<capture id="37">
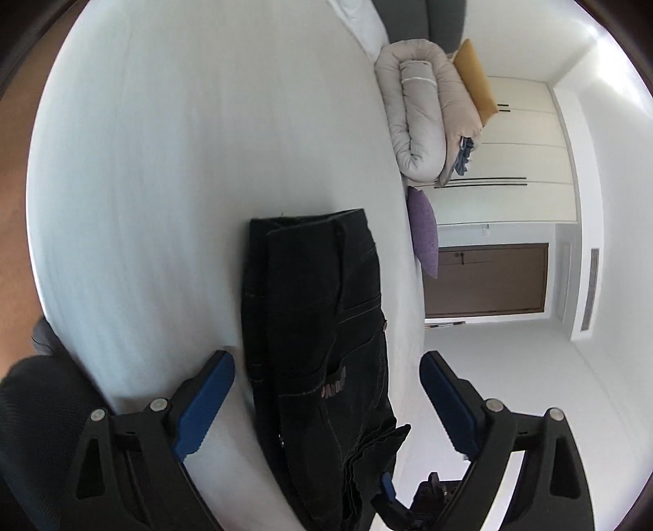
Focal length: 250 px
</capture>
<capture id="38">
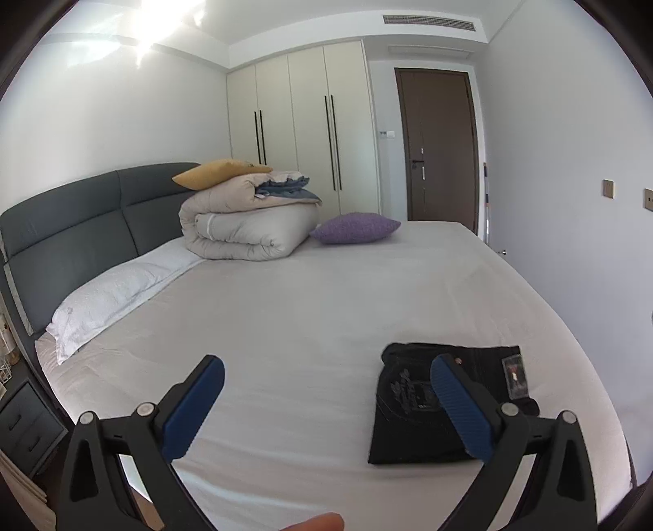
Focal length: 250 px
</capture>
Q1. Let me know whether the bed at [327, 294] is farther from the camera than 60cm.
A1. Yes

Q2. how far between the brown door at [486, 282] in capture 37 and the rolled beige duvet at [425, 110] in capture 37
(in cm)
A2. Roughly 281.2cm

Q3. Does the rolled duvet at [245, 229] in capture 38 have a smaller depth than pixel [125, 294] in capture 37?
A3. No

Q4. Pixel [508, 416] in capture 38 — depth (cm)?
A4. Roughly 6.1cm

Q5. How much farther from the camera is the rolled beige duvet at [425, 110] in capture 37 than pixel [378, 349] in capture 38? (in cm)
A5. 29.1cm

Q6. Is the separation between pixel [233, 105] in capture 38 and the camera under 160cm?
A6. No

